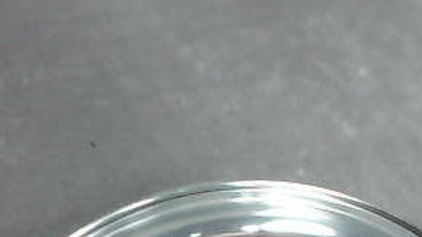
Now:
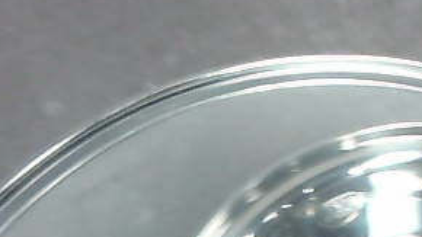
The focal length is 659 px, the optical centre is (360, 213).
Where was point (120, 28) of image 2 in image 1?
out of view
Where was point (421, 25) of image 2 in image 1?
[278, 109]
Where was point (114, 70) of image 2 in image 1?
out of view
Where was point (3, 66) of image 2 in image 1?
out of view
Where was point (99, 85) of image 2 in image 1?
out of view
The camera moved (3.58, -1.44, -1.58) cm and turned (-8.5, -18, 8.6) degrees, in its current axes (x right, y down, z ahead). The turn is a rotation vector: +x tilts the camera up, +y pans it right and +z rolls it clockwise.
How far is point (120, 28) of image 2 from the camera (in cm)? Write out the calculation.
Same point in image 1: out of view, so can't triangulate
Depth by eye ≈ 59.9 cm
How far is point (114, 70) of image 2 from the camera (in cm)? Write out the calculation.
Same point in image 1: out of view, so can't triangulate
Depth by eye ≈ 57.1 cm
